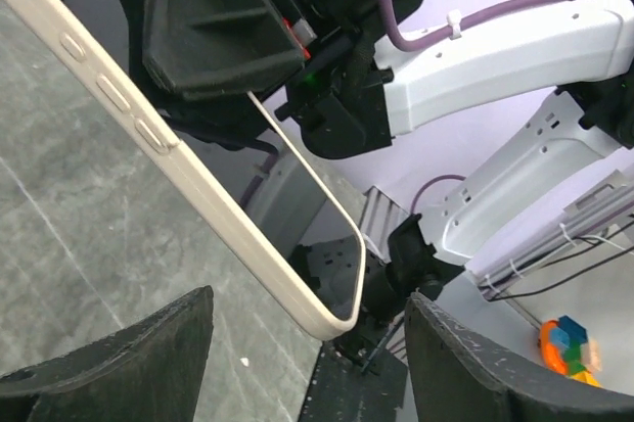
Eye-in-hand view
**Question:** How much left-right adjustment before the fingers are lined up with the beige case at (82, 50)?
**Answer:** left 58 mm

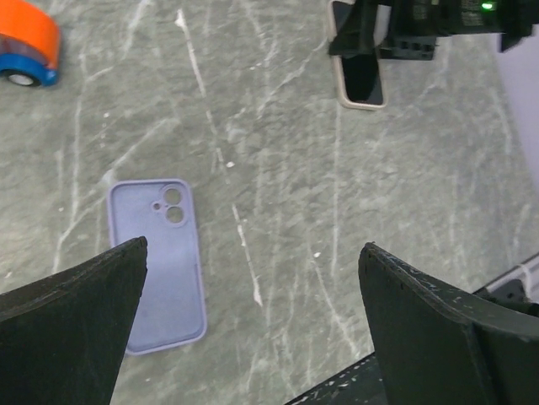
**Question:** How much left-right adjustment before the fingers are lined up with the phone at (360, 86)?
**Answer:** right 128 mm

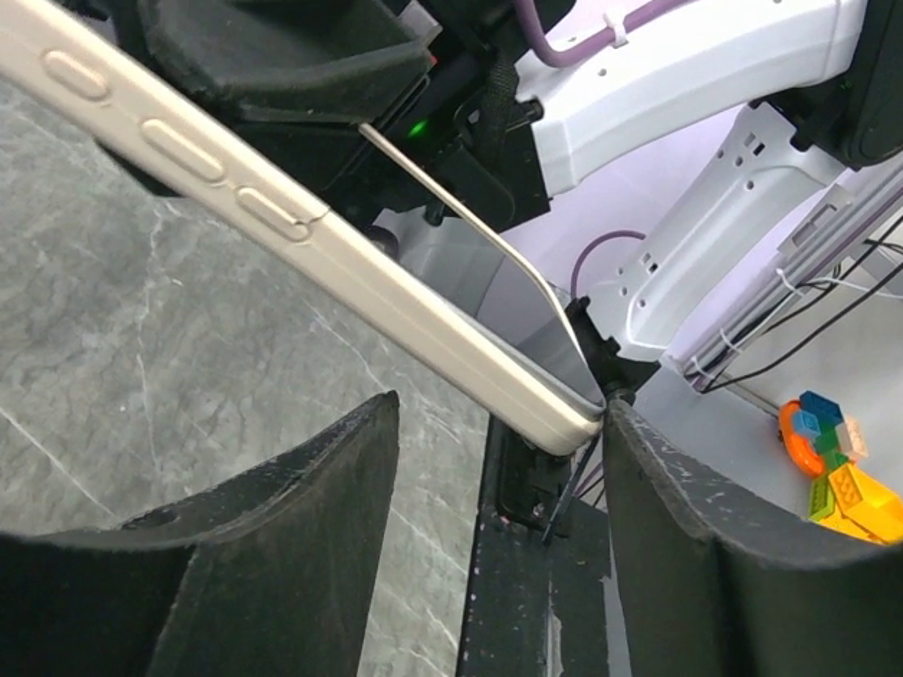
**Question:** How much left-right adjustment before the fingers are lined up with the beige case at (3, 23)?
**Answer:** left 56 mm

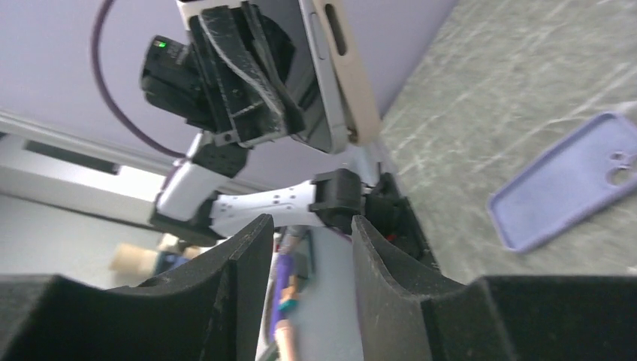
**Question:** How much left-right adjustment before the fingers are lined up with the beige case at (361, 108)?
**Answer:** right 22 mm

